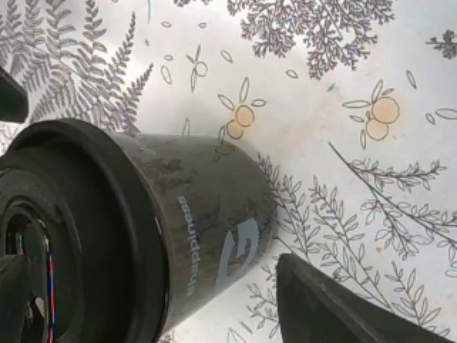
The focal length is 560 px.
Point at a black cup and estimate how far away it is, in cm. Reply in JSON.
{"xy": [134, 227], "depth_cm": 16.8}
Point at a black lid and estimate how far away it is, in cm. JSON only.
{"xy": [64, 191], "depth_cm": 16.7}
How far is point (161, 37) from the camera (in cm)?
27.1
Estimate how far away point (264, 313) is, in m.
0.257
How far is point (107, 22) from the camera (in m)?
0.293
